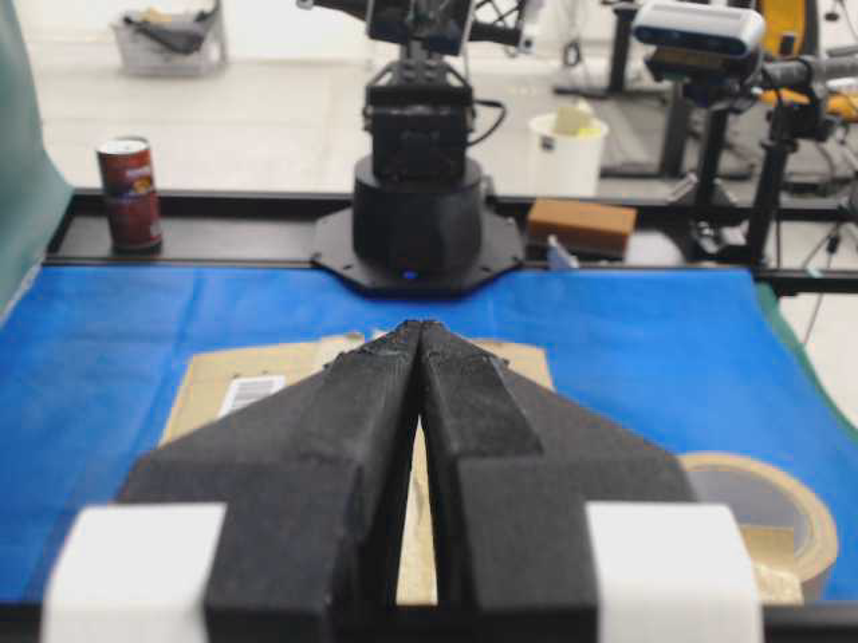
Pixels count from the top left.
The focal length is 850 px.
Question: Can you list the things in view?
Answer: In view are a black gripper, a blue sheet, a flat piece of cardboard, a roll of tape, a red can, a brown block, a black robot arm base, a white bucket and a camera on a stand.

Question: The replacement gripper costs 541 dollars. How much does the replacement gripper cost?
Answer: The replacement gripper costs 541 dollars.

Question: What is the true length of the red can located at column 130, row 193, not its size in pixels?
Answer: 0.113 meters

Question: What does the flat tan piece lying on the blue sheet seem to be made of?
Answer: It seems to be made of cardboard.

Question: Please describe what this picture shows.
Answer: A black gripper with two fingers points over a table covered with a blue sheet, with a piece of cardboard and a roll of tape on it, and a black robot arm base stands at the far edge between a red can and a brown block.

